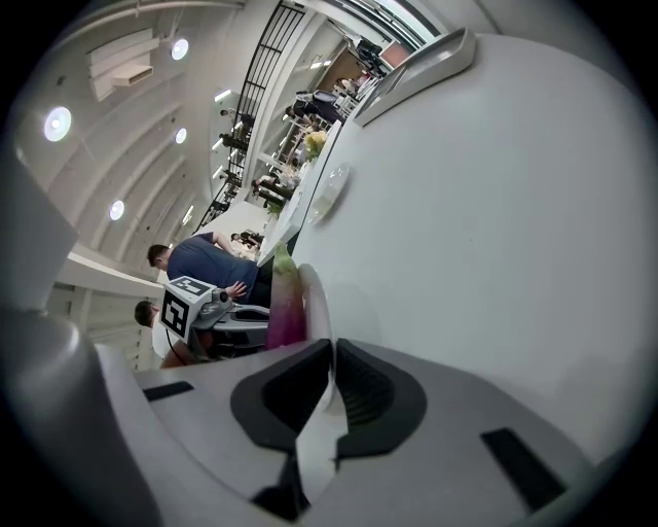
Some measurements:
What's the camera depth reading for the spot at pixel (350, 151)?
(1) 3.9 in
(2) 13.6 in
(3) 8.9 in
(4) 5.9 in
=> 2
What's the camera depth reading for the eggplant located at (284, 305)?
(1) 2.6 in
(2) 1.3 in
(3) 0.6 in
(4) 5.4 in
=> 4
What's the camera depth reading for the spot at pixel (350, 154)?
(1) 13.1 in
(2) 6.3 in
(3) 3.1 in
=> 1
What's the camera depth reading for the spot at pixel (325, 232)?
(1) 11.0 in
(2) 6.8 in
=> 1
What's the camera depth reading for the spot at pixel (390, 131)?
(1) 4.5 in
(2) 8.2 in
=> 2
